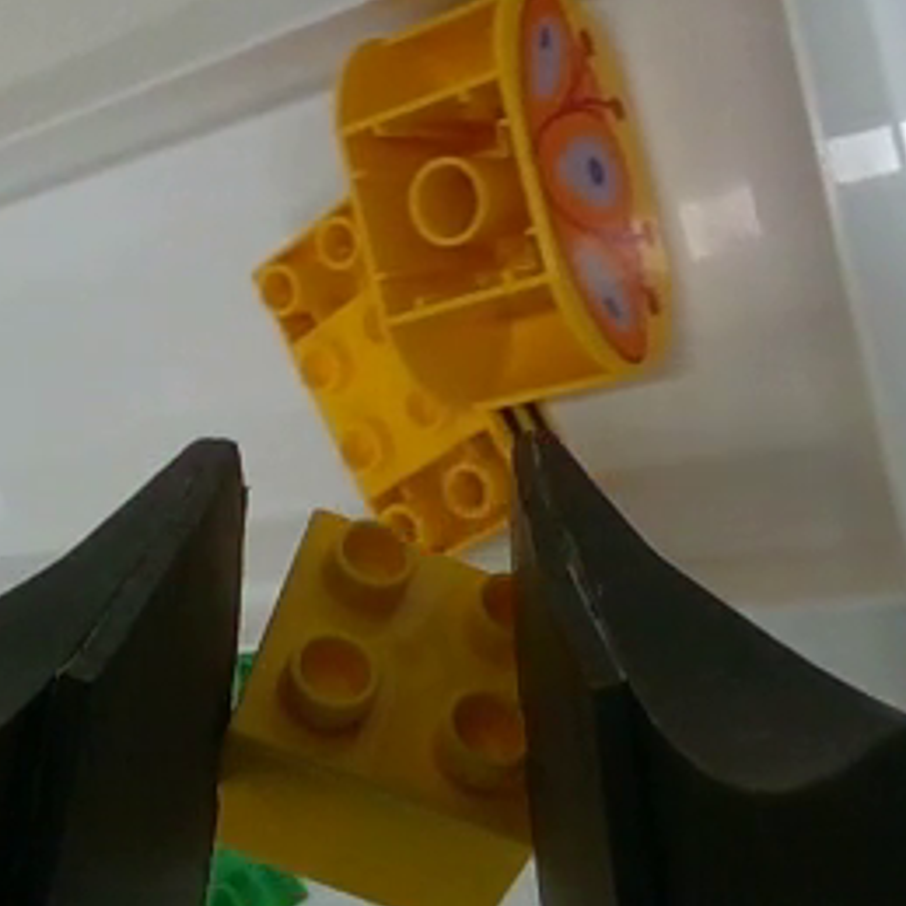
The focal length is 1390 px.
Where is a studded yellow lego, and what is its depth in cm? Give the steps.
Location: (376, 750)
Opposite edges: (341, 887), (464, 567)
Span in pixels = √((464 - 341)² + (887 - 567)²) = 343 px
Real span ≈ 3.4 cm
Distance = focal length × real span / span in pixels = 1390 × 3.4 / 343 = 13.8 cm
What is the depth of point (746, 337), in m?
0.223
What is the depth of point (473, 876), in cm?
13.5
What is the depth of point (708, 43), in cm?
22.2
